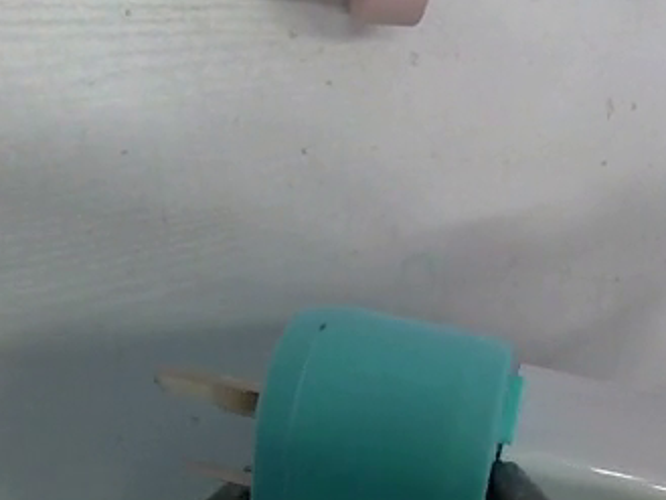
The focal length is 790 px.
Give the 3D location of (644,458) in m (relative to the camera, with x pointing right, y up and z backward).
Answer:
(0.068, -0.046, -0.163)

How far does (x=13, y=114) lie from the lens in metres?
0.184

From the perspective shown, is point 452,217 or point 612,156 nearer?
point 452,217

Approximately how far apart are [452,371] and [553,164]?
17.9cm

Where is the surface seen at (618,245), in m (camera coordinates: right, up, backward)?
(0.115, 0.002, -0.310)

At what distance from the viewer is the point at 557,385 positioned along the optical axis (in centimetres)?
17.7

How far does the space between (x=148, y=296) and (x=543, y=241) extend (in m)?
0.148

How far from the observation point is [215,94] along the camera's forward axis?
0.210m

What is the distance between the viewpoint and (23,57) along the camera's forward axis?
0.606ft

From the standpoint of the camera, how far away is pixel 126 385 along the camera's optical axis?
20.3 cm

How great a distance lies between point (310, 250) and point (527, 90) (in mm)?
100

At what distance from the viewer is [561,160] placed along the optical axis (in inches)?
11.22

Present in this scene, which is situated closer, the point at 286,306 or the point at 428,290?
the point at 286,306

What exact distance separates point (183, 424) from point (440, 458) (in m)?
0.112

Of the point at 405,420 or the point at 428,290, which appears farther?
the point at 428,290

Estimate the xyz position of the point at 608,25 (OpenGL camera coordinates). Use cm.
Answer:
(10.2, 8.3, -29.1)

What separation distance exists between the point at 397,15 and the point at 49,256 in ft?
0.342

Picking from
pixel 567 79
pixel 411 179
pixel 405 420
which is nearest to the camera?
pixel 405 420

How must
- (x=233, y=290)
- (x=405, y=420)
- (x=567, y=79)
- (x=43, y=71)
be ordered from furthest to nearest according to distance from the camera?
(x=567, y=79), (x=233, y=290), (x=43, y=71), (x=405, y=420)

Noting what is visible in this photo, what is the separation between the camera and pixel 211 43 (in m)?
0.208

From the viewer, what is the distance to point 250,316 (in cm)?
22.1

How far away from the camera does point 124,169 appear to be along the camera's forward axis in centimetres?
19.9

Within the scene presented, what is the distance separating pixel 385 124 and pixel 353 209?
0.090ft
